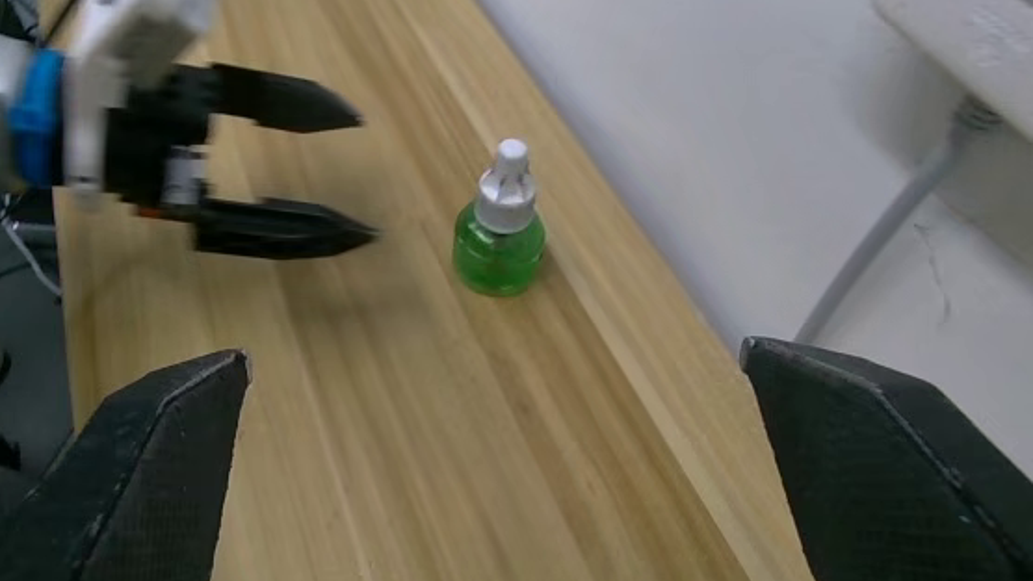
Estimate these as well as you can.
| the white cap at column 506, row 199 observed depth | 34.4cm |
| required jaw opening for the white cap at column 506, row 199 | 2.7cm |
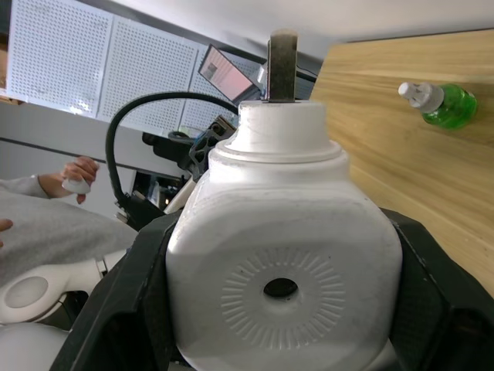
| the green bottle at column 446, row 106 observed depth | 30.6cm |
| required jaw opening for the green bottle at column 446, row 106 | 4.2cm |
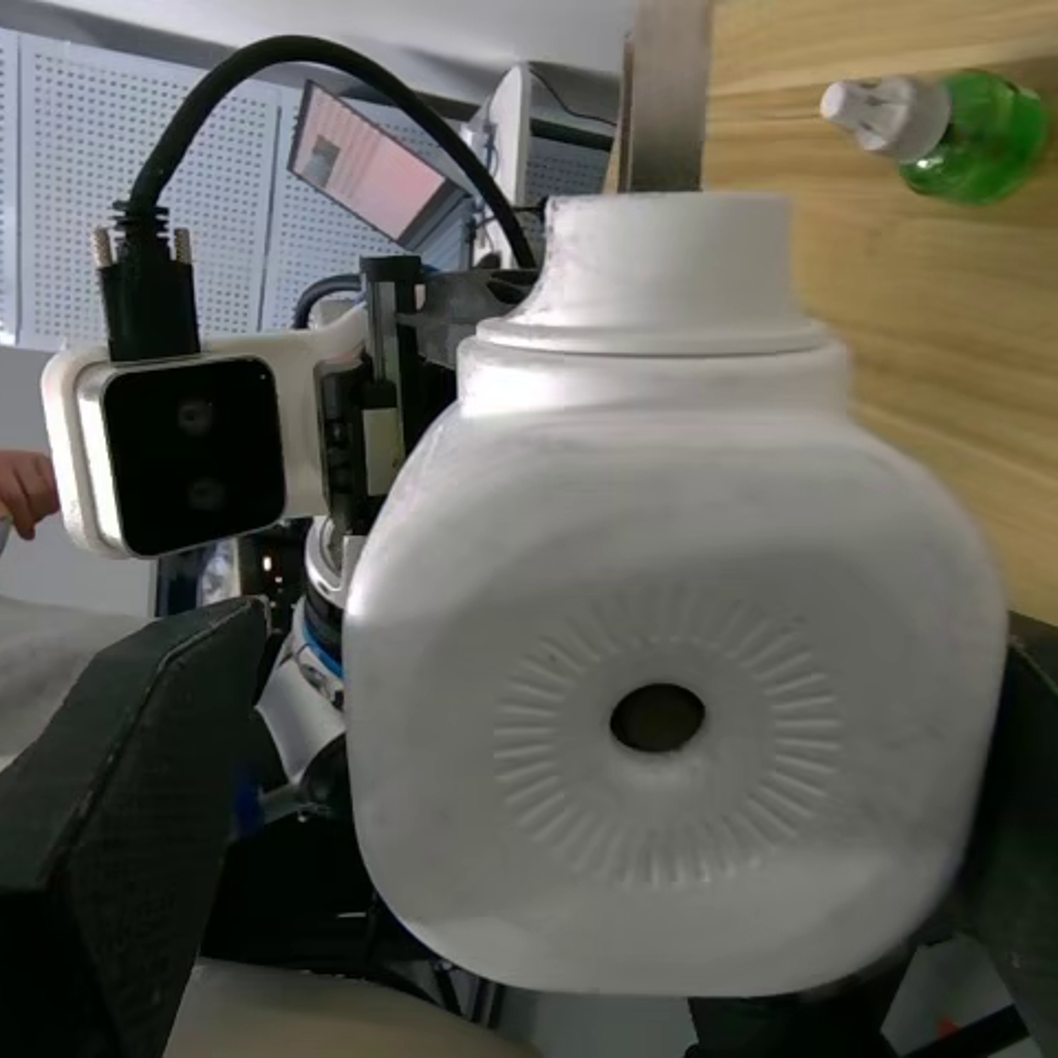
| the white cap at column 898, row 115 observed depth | 29.5cm |
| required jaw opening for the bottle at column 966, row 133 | 3.9cm |
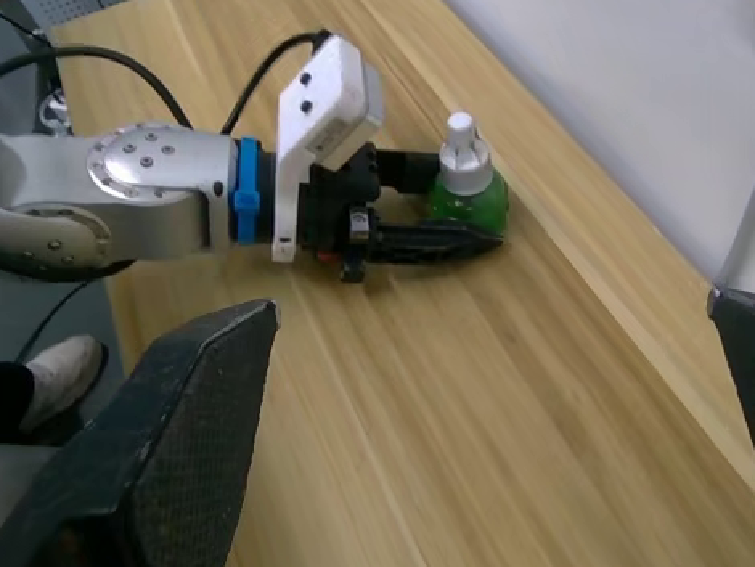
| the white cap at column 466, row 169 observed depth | 34.6cm |
